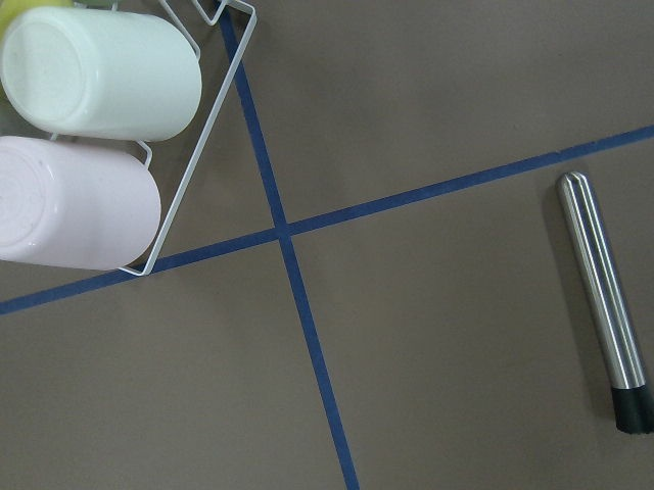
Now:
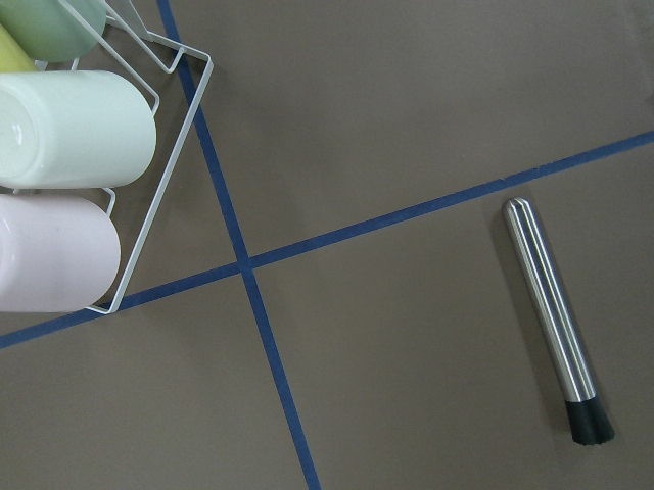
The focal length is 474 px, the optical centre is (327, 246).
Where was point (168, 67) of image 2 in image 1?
[210, 19]
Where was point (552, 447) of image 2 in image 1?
[594, 434]
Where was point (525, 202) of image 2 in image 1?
[582, 177]
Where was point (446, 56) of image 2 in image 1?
[504, 17]
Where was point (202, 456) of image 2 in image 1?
[233, 425]
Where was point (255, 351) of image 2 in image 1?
[291, 321]
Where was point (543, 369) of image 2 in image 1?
[589, 353]
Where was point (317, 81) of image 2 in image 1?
[366, 39]
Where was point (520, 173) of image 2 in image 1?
[578, 146]
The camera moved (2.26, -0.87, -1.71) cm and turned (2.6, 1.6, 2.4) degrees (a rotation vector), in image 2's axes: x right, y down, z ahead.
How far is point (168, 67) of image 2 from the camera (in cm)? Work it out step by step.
Match in image 1: (210, 19)
Lens distortion: small
Corrected for the turn = (210, 19) rotated by (-2.6, -1.6, -2.4) degrees = (189, 49)
Shift in x = 189 − 168 = 21 px
Pixels from centre = 189 − 327 = -138 px
Depth = (focal length × move right − pixels from centre × move ahead) / shift = (474 × 2.26 − (-138) × (-1.71)) / 21 = (1071.24 − 235.98) / 21 = 835.26 / 21 = 39.8 cm
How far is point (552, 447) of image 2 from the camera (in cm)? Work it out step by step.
Match in image 1: (594, 434)
Lens distortion: small
Corrected for the turn = (594, 434) rotated by (-2.6, -1.6, -2.4) degrees = (590, 445)
Shift in x = 590 − 552 = 38 px
Pixels from centre = 590 − 327 = 263 px
Depth = (focal length × move right − pixels from centre × move ahead) / shift = (474 × 2.26 − 263 × (-1.71)) / 38 = (1071.24 − (-449.73)) / 38 = 1520.97 / 38 = 40.0 cm
